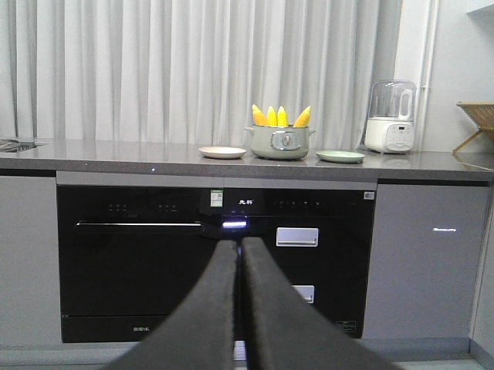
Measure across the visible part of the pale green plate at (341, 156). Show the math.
True size ~ 18.1 cm
Edge pixels: (316, 155), (362, 158)
Apparent size = sqrt((362 - 316)**2 + (158 - 155)**2) = 46 px
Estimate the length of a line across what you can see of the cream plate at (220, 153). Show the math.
True size ~ 18.1 cm
Edge pixels: (200, 153), (245, 153)
Apparent size = 245 - 200 = 45 px
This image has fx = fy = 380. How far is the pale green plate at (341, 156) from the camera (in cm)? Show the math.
Depth = focal length * true size / apparent size = 380 * 18.1 / 46 = 149.5 cm
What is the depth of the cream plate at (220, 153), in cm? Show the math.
Depth = focal length * true size / apparent size = 380 * 18.1 / 45 = 152.8 cm
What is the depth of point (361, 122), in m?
2.052
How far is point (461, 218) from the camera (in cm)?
151.4
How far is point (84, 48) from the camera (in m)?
1.914
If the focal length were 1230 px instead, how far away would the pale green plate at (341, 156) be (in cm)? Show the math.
Depth = focal length * true size / apparent size = 1230 * 18.1 / 46 = 484.0 cm
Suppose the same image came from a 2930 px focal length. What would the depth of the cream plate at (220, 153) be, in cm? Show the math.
Depth = focal length * true size / apparent size = 2930 * 18.1 / 45 = 1178.5 cm
